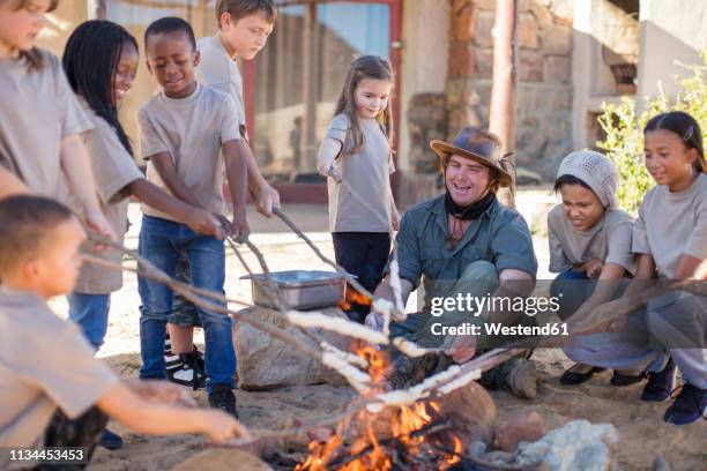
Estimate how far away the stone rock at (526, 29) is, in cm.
865.6
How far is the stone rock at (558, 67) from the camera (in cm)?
888.3
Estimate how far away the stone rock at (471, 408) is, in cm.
287.7
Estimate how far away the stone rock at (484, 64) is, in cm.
857.0
